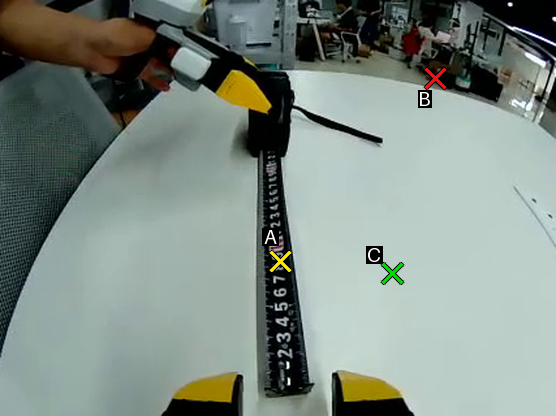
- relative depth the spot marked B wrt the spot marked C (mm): 3637
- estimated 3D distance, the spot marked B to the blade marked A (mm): 5102
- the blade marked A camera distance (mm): 181
